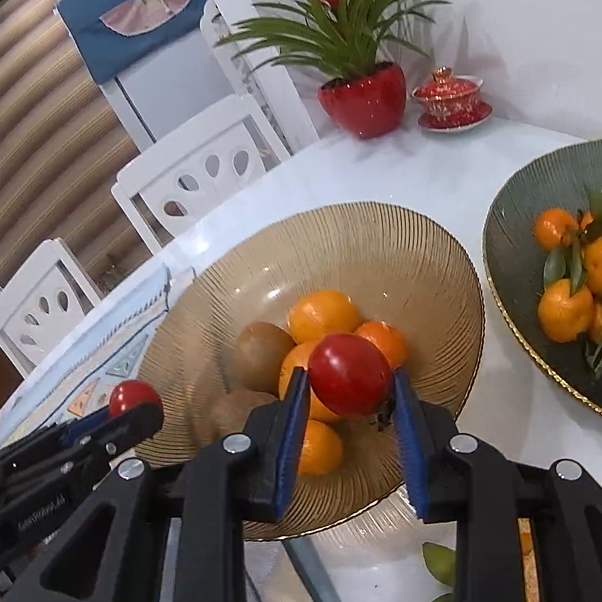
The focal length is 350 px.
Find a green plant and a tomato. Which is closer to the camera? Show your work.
Green plant: at (333, 30), depth ~ 43.3 cm
Tomato: at (349, 373), depth ~ 10.7 cm
Depths: 10.7 < 43.3
Closer: tomato
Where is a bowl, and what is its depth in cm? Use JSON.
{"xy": [517, 211], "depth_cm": 23.7}
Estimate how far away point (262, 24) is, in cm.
42.4
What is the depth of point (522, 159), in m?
0.38
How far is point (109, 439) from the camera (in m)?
0.13
